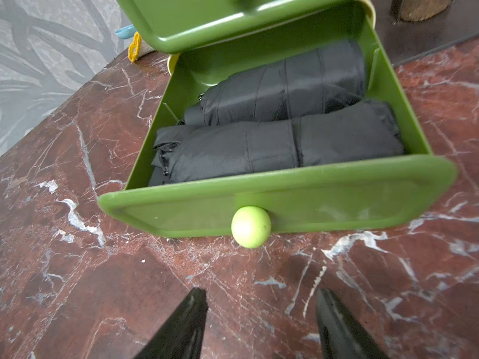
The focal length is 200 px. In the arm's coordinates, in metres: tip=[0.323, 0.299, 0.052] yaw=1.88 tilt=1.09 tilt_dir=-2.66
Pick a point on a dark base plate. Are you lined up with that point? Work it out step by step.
Dark base plate: pixel (471, 18)
Where the gripper would land if lowered vertically: (282, 305)
Offset right in the picture ≈ 0.213 m
Offset up in the picture ≈ 0.240 m
Picture right, in the arm's axes = (cos(yaw), sin(yaw)) = (cos(1.88), sin(1.88)) = (-0.304, 0.953)
Picture up, in the arm's axes = (-sin(yaw), cos(yaw)) = (-0.953, -0.304)
Move = offset right × picture right + offset up × picture up = 0.213 × (-0.304, 0.953) + 0.240 × (-0.953, -0.304) = (-0.293, 0.130) m
Target = tip + move = (0.323, 0.299) + (-0.293, 0.130) = (0.030, 0.429) m
Length of the move = √((-0.293)² + 0.130²) = 0.321 m
Lined up (within 0.02 m)? 0.321 ≥ 0.02, so no
